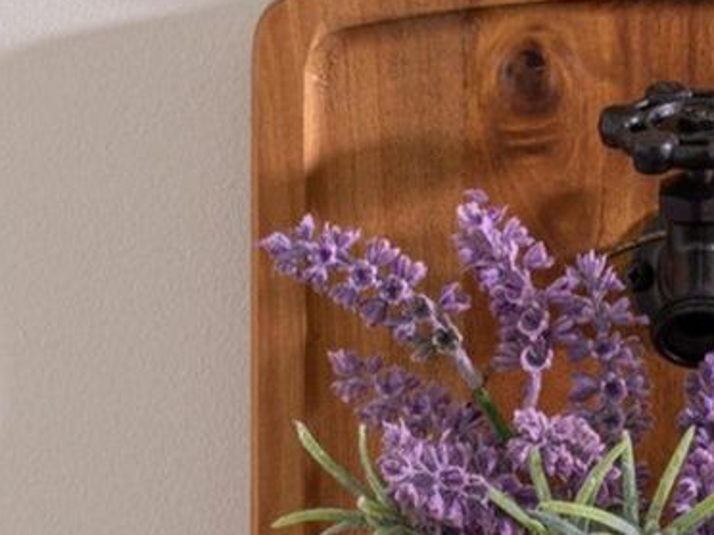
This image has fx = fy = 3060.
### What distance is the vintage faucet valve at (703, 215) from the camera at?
approximately 915 mm

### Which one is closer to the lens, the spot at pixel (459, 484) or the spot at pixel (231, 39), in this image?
the spot at pixel (459, 484)

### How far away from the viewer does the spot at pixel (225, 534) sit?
approximately 1012 mm

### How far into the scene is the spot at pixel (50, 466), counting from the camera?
approximately 1013 mm

